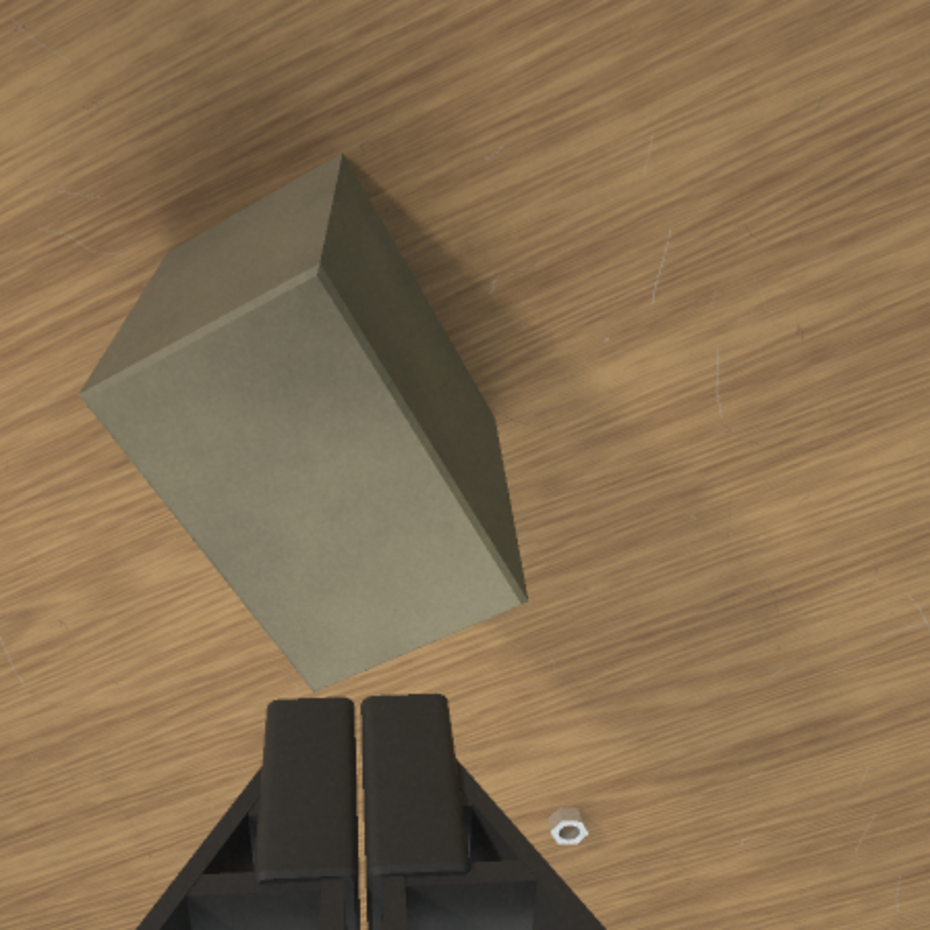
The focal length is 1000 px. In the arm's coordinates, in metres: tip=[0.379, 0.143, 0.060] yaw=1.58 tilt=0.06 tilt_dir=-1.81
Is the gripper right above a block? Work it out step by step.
Block: at (315, 431)
Going straight down, the gripper lands at: (369, 488)
Gap right in the image: about -0.008 m
Gap up in the image: about 0.011 m
Image right, in the arm's axes = (cos(yaw), sin(yaw)) = (cos(1.58), sin(1.58)) = (-0.009, 1.000)
Image up, in the arm's axes = (-sin(yaw), cos(yaw)) = (-1.000, -0.009)
Move = gap right * image right + gap up * image up = -0.008 * (-0.009, 1.000) + 0.011 * (-1.000, -0.009) = (-0.011, -0.008) m
Goal = tip + move = (0.379, 0.143) + (-0.011, -0.008) = (0.368, 0.135) m
Distance to move = sqrt((-0.011)^2 + (-0.008)^2) = 0.014 m
Lined up (within 0.02 m)? 0.014 < 0.02, so yes
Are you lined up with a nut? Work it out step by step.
Nut: at (568, 825)
Going straight down, the gripper lands at: (369, 488)
Gap right in the image: about 0.055 m
Gap up in the image: about -0.154 m
Image right, in the arm's axes = (cos(yaw), sin(yaw)) = (cos(1.58), sin(1.58)) = (-0.009, 1.000)
Image up, in the arm's axes = (-sin(yaw), cos(yaw)) = (-1.000, -0.009)
Move = gap right * image right + gap up * image up = 0.055 * (-0.009, 1.000) + (-0.154) * (-1.000, -0.009) = (0.154, 0.056) m
Goal = tip + move = (0.379, 0.143) + (0.154, 0.056) = (0.533, 0.199) m
Distance to move = sqrt(0.154^2 + 0.056^2) = 0.164 m
Lined up (within 0.02 m)? 0.164 >= 0.02, so no
